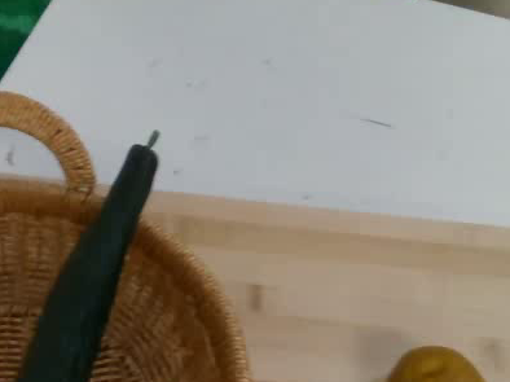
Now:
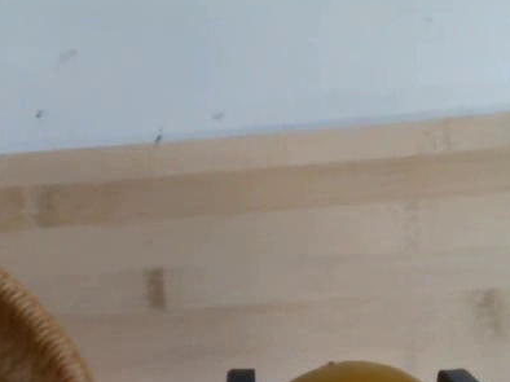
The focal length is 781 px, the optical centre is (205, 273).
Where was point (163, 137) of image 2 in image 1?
[268, 201]
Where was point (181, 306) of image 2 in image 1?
[273, 312]
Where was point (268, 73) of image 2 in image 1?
[344, 175]
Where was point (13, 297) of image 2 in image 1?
[190, 258]
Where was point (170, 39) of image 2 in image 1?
[275, 140]
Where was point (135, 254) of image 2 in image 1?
[242, 272]
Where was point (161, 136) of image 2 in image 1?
[266, 200]
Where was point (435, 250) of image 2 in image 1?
[458, 307]
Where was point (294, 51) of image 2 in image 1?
[364, 164]
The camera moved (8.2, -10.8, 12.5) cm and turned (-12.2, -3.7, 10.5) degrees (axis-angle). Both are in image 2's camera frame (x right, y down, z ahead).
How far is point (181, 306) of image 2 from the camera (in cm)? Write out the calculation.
Same point in image 1: (273, 312)
Lens distortion: small
With the camera's turn undone = (273, 312) rotated by (12.2, 3.7, -10.5) degrees = (316, 127)
Shift in y = 127 - 306 = -179 px
Pixels from centre = 127 - 273 = -146 px
Depth = (focal length * move down - pixels from centre * move ahead) / shift = (781 * (-10.8) - (-146) * 12.5) / (-179) = (-8434.8 - (-1825)) / (-179) = -6609.8 / (-179) = 36.9 cm
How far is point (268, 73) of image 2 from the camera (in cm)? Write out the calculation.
Same point in image 1: (344, 175)
Lens distortion: small
With the camera's turn undone = (344, 175) rotated by (12.2, 3.7, -10.5) degrees = (368, -34)
Shift in y = -34 - 73 = -107 px
Pixels from centre = -34 - 273 = -307 px
Depth = (focal length * move down - pixels from centre * move ahead) / shift = (781 * (-10.8) - (-307) * 12.5) / (-107) = (-8434.8 - (-3837.5)) / (-107) = -4597.3 / (-107) = 43.0 cm
